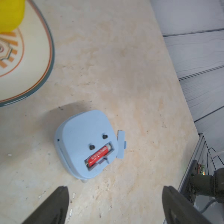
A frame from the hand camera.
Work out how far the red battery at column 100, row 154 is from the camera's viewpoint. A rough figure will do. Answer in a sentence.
The distance between the lens and the red battery at column 100, row 154 is 198 mm.
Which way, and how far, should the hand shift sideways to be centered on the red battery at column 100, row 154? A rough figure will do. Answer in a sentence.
In the left-right direction, the red battery at column 100, row 154 is displaced from the claw by 19 mm to the left.
